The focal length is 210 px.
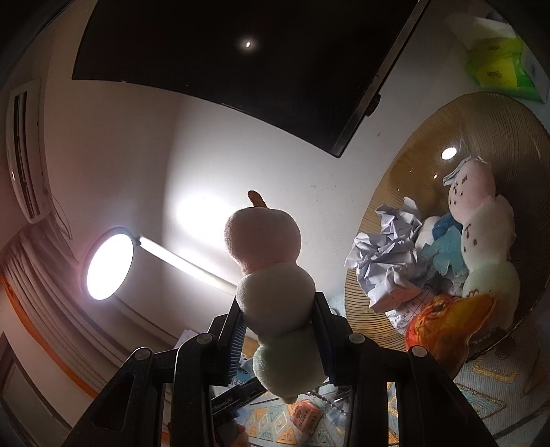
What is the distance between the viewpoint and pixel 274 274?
4.23 inches

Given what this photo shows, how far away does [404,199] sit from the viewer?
25.0cm

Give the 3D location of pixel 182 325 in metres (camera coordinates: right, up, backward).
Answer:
(-0.421, -0.367, -0.833)

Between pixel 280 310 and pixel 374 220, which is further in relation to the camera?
pixel 374 220

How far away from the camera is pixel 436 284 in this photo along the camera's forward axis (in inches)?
6.07

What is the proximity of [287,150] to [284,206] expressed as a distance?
0.104 m

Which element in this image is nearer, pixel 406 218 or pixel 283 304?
pixel 283 304

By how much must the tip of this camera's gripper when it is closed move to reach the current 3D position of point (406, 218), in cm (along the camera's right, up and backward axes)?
(16.0, 6.7, -10.4)

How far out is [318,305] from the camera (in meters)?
0.107

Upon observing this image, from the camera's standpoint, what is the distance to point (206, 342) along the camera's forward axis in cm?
7.6

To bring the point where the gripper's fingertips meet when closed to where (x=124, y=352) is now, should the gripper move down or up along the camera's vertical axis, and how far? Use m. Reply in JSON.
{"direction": "down", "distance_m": 0.597}

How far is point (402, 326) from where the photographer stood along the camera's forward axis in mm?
163

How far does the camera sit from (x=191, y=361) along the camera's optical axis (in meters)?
0.063

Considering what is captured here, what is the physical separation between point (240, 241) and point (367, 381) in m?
0.089

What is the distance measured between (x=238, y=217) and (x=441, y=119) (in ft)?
0.964

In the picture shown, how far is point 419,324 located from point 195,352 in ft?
0.441

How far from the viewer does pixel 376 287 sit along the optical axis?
167mm

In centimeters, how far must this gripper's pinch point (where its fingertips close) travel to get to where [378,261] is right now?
10.1

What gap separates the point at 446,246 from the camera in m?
0.133

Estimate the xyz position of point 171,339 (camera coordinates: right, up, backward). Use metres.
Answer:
(-0.569, -0.518, -0.969)

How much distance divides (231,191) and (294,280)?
1.105ft

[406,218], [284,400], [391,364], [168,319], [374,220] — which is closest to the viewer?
[391,364]

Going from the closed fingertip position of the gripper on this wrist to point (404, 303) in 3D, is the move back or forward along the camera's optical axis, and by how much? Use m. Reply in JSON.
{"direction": "forward", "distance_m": 0.034}

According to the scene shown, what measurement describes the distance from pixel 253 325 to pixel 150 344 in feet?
4.041

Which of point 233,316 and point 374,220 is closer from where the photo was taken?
point 233,316

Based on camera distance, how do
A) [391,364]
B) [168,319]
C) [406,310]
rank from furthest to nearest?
[168,319], [406,310], [391,364]

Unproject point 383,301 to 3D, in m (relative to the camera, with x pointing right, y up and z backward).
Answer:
(0.088, -0.049, -0.159)
